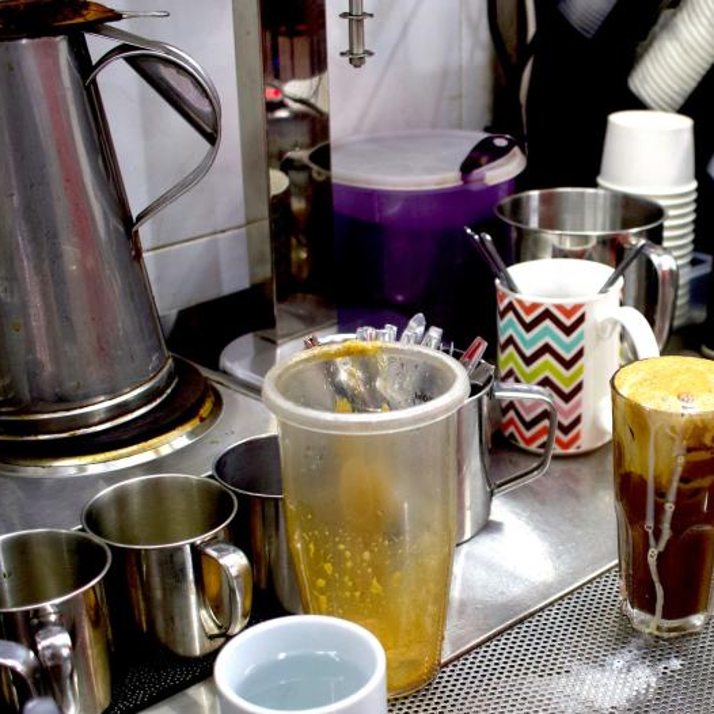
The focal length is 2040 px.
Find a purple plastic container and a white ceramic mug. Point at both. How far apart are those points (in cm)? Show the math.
Purple plastic container: at (417, 228), depth ≈ 150.8 cm
White ceramic mug: at (565, 349), depth ≈ 139.3 cm
Offset in the image plane ≈ 14.5 cm
Depth offset = 150.8 - 139.3 = 11.5 cm
Total distance = √(offset in the image plane² + depth offset²) = √(14.5² + 11.5²) = 18.5 cm
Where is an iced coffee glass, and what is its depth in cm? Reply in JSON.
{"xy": [675, 483], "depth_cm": 120.8}
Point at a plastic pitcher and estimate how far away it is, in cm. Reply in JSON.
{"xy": [372, 490], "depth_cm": 113.2}
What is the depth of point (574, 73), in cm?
165.4
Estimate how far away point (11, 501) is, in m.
1.275
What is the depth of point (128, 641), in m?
1.199
